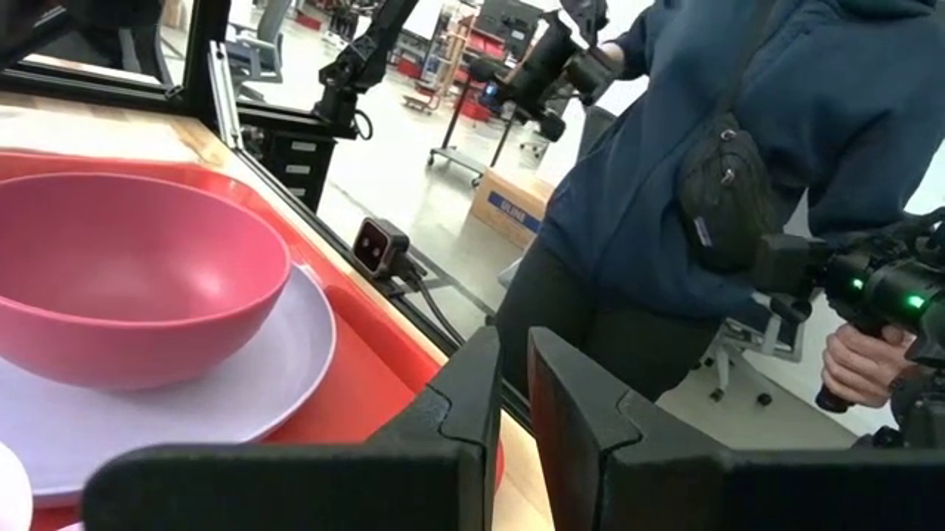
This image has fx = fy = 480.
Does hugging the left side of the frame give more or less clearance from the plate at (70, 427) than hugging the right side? less
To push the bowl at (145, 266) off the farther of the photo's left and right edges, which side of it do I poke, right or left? left
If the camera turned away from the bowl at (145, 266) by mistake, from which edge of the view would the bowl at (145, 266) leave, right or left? left
